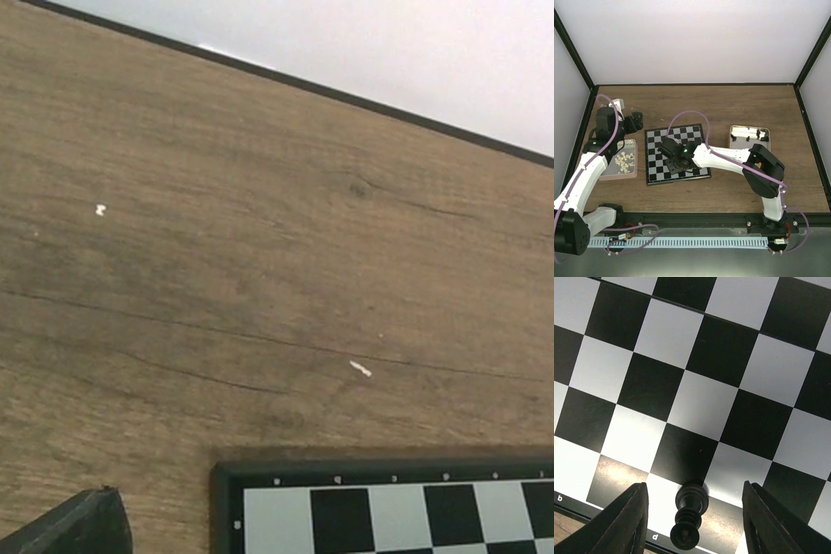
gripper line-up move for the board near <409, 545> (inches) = right: 1, down: 7
